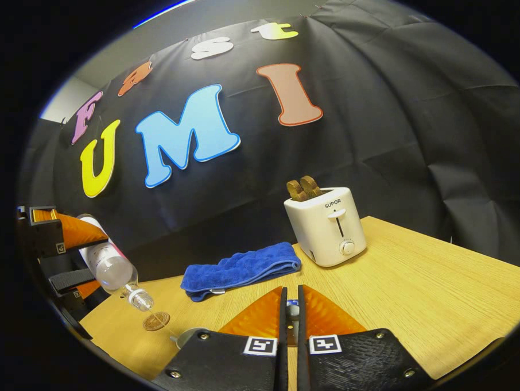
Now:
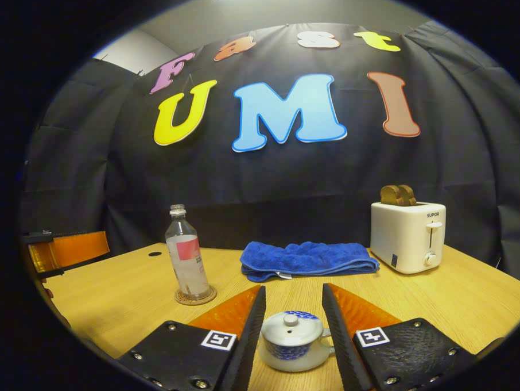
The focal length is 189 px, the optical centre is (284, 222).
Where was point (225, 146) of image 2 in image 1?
[140, 184]
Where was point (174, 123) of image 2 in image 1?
[95, 173]
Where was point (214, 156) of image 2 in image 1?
[135, 196]
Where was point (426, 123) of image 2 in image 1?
[328, 102]
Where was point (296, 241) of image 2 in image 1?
[228, 255]
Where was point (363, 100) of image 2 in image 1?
[255, 100]
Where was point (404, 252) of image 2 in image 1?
[316, 246]
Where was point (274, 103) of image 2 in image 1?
[170, 129]
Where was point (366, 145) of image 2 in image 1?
[266, 144]
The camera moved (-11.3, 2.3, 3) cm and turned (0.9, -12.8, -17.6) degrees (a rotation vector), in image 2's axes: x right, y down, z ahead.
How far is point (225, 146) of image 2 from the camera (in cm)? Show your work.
In image 1: (140, 184)
Lens distortion: too large to triangulate
Estimated depth: about 57.6 cm
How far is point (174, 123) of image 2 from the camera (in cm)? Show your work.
In image 1: (95, 173)
Lens distortion: too large to triangulate
Estimated depth: about 58.2 cm
